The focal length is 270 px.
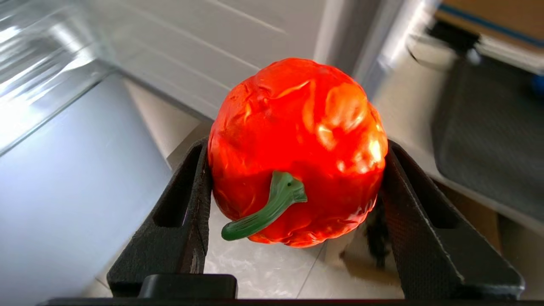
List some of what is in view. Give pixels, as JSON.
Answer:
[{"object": "red bell pepper", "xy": [297, 110]}]

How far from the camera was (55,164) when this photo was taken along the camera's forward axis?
0.629 m

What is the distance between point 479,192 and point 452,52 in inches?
11.73

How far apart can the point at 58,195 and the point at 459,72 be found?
91.7 centimetres

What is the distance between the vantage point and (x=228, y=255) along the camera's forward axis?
3.621 feet

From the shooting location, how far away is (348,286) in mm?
1068

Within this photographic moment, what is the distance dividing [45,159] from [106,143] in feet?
0.476

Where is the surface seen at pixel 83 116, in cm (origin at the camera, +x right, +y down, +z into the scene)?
(-43.9, -8.1, 63.7)

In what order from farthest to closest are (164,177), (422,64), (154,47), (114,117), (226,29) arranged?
(164,177) > (114,117) > (422,64) > (154,47) > (226,29)

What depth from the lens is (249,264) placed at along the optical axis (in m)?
1.093

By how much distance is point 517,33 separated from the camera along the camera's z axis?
20.51 inches

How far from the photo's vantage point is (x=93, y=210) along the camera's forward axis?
0.798 metres

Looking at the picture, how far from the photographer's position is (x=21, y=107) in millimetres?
518

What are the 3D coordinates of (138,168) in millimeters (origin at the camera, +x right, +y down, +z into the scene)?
(-438, 56, 896)

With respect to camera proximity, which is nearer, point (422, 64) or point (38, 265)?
point (422, 64)

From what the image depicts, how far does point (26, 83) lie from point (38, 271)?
20.63 inches

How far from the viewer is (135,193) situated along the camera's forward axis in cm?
94.0

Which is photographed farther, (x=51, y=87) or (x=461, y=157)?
(x=51, y=87)
